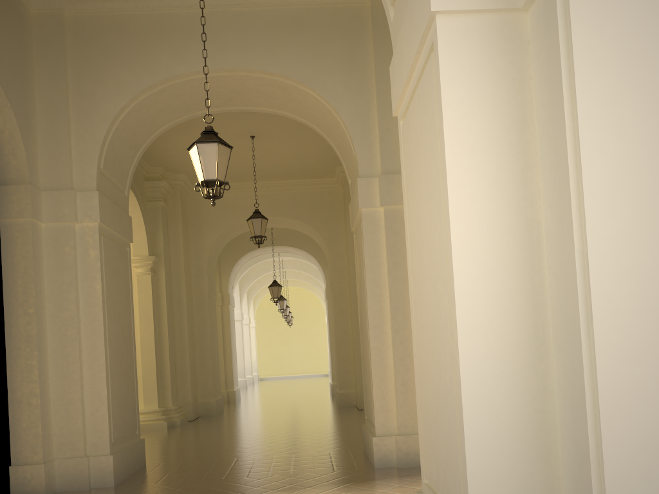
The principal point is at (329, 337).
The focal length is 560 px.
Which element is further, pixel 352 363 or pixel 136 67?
pixel 352 363

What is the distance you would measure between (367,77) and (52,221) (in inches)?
186

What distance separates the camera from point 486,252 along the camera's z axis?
10.8 ft

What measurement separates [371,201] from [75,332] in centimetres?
436

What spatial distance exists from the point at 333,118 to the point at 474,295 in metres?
5.79

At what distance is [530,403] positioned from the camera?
328 cm

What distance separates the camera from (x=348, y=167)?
28.9ft

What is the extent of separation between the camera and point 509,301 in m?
3.29

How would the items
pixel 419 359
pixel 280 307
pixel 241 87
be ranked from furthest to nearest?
pixel 280 307, pixel 241 87, pixel 419 359

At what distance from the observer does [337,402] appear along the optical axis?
16730 mm

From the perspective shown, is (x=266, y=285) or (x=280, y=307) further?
(x=266, y=285)

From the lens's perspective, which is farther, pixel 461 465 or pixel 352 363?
pixel 352 363

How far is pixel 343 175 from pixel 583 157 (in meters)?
12.9

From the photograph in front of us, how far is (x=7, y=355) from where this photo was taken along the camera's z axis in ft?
23.5

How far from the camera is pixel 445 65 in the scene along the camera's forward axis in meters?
3.32

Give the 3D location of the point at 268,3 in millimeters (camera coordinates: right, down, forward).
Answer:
(-851, -4619, 7805)

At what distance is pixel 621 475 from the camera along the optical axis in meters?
2.89

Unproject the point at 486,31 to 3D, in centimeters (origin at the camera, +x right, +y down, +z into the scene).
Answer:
(93, -180, 333)

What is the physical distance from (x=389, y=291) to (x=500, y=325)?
4453mm

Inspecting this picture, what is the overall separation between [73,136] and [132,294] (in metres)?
2.48

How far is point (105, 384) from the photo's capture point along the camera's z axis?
7609 millimetres

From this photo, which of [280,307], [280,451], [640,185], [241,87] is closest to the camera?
[640,185]

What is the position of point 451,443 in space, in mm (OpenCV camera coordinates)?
(773, 677, 3574)
